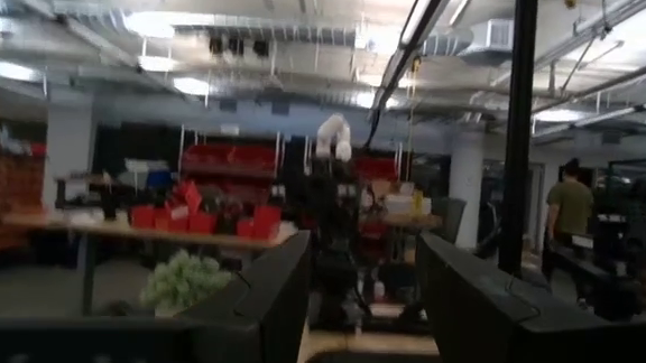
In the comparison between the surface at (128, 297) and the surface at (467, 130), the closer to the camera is the surface at (128, 297).
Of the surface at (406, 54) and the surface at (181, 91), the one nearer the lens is the surface at (406, 54).
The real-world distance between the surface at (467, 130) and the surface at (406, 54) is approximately 8.9 feet.
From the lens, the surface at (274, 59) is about 14.7 feet away.
